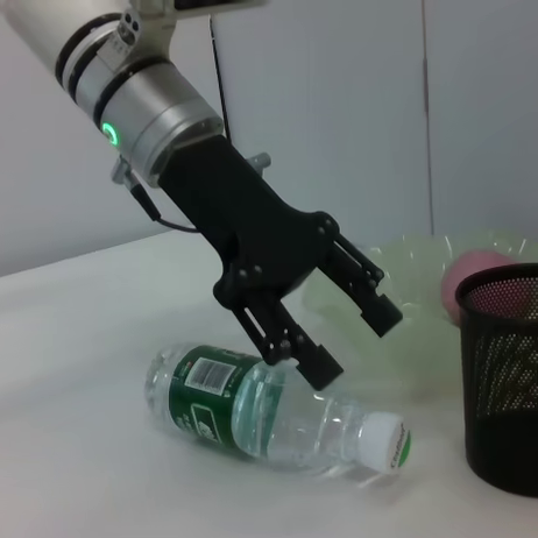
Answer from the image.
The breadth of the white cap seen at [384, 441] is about 3.0 cm.
